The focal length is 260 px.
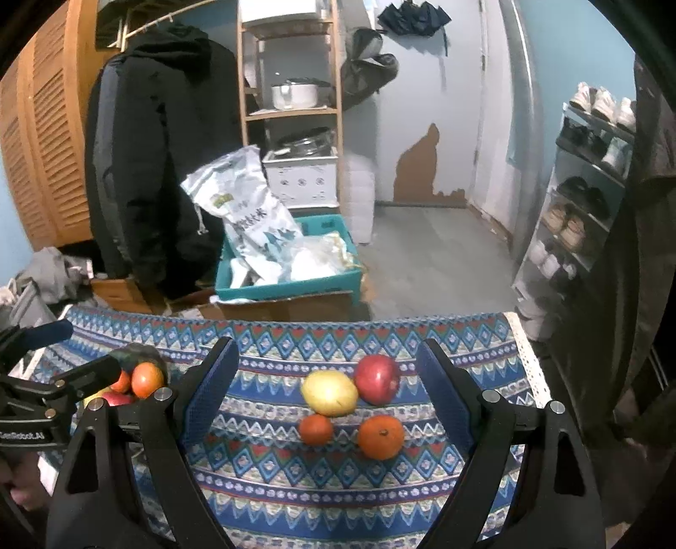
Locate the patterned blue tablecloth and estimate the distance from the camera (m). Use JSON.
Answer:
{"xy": [296, 486], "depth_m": 0.255}

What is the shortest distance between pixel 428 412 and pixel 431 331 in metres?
0.143

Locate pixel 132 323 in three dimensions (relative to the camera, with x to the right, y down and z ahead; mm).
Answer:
(-432, 111, 455)

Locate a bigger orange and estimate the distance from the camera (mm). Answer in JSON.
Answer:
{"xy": [381, 437], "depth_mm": 270}

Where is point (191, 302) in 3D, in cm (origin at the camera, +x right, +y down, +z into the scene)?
(-50.5, 10.9, 87.6)

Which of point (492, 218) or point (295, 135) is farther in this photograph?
point (492, 218)

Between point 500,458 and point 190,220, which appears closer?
point 500,458

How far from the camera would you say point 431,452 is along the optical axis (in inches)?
11.06

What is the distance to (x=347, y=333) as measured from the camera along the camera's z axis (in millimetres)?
429

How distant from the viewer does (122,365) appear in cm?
35.9

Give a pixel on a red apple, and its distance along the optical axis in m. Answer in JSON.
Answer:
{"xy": [377, 379], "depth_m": 0.323}

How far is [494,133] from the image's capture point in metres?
1.220

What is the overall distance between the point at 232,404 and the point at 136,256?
0.516 metres

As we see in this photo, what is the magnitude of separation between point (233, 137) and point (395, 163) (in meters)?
1.123

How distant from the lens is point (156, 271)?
63.9cm

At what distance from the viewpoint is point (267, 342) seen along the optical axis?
0.428 m

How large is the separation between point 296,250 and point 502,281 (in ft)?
3.396

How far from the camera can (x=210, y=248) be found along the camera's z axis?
2.286 feet

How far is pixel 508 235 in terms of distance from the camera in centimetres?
132.2

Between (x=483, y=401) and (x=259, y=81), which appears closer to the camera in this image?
(x=483, y=401)

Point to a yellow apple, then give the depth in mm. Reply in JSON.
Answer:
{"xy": [331, 393], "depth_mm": 315}
